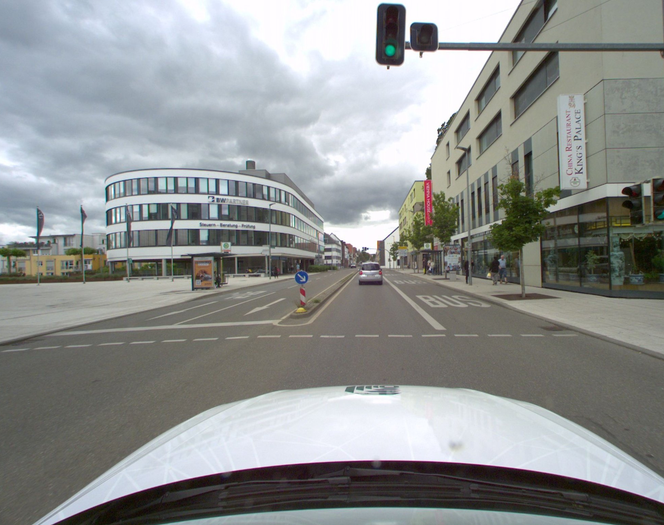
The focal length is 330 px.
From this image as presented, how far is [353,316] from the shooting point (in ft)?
30.5

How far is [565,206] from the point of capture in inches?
521

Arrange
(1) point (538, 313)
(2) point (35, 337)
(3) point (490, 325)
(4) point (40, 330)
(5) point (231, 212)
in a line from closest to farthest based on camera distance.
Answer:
(3) point (490, 325) < (1) point (538, 313) < (2) point (35, 337) < (4) point (40, 330) < (5) point (231, 212)

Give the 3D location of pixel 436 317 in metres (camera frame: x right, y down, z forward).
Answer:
(2.95, 1.50, 8.93)

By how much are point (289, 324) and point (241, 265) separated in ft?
170

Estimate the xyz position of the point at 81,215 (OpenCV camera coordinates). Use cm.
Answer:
(-2832, -529, 4132)

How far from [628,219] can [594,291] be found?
679 centimetres

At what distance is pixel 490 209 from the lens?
22.0 m

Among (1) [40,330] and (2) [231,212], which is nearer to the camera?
(1) [40,330]

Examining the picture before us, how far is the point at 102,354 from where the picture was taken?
6656 millimetres

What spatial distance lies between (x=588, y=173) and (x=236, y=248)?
1815 inches

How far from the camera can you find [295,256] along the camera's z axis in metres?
57.4

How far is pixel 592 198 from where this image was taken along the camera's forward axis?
453 inches

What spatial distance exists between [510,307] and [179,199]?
48.4 m

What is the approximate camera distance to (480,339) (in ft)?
20.5

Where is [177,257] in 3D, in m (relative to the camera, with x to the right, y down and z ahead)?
(-21.34, -0.67, 49.04)

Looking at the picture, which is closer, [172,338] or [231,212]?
[172,338]

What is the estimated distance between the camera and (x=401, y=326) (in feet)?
25.6

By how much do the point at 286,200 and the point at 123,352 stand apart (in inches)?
2112

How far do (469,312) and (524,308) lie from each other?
1.93m

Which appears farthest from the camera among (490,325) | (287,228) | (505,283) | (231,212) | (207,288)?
(287,228)

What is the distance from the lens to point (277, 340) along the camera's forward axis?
6733mm

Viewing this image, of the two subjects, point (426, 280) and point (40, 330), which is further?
point (426, 280)
